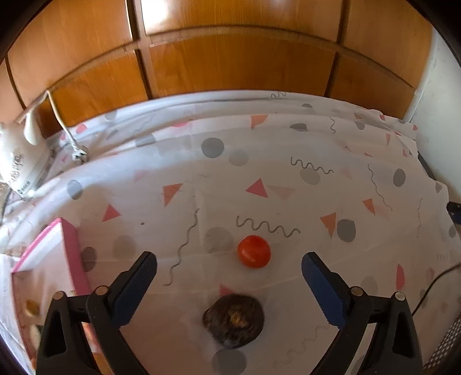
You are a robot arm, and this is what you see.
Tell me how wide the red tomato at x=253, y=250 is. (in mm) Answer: 29
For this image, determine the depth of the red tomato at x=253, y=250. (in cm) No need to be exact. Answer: 15
